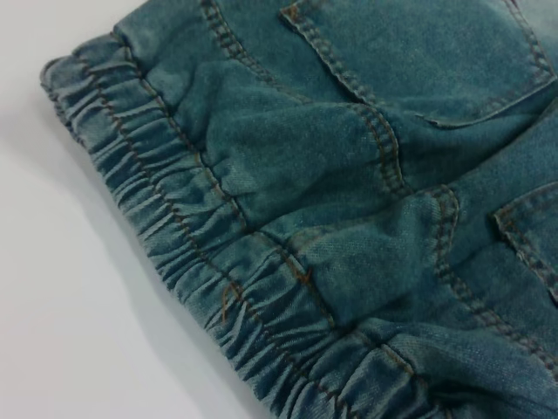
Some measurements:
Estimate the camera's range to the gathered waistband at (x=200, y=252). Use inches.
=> 9.3 inches
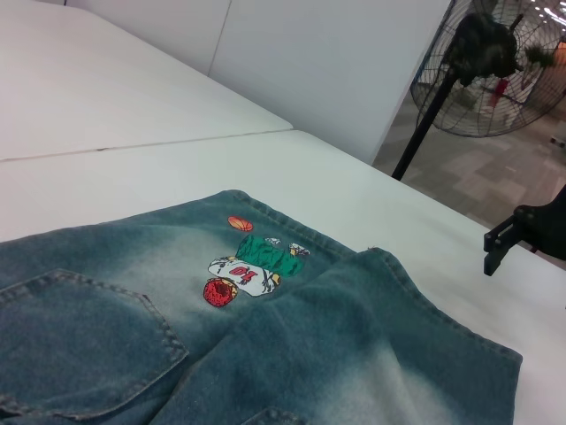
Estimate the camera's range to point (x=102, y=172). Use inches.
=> 22.0 inches
